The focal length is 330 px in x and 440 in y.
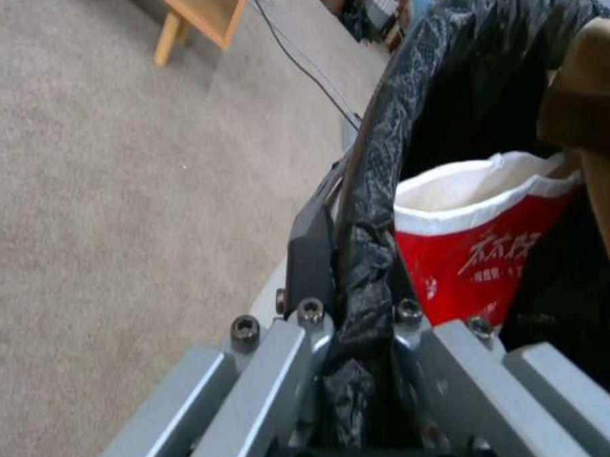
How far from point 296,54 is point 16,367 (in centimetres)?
153.8

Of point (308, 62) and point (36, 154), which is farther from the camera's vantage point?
point (308, 62)

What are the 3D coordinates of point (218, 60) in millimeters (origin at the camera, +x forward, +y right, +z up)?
(1164, -306, 448)

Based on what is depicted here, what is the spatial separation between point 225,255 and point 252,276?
0.072 meters

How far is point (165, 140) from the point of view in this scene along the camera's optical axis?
0.804m

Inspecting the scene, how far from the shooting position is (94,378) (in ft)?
1.561

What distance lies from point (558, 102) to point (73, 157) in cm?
74.3

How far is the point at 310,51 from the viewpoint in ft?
6.110

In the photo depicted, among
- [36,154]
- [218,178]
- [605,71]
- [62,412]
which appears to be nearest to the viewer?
[605,71]

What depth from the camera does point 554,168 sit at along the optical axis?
12.2 centimetres

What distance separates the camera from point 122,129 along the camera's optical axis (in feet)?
2.420

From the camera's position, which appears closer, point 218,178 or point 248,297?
point 248,297

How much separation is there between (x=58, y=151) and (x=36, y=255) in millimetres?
185

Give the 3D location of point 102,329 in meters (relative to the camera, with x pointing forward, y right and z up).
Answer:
(0.513, -0.319, -0.120)

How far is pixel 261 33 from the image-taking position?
1535 mm

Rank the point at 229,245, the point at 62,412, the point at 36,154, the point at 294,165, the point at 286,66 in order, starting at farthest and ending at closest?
the point at 286,66 → the point at 294,165 → the point at 229,245 → the point at 36,154 → the point at 62,412

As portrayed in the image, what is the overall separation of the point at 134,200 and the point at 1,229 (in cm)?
21.0

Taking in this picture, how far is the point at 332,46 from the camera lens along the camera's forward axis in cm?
222.9

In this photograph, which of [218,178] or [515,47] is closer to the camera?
[515,47]

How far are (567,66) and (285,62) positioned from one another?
154.6cm

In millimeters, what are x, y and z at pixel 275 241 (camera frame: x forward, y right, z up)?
(874, -78, -26)

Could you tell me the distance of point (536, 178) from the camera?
116 millimetres

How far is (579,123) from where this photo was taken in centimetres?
11.4
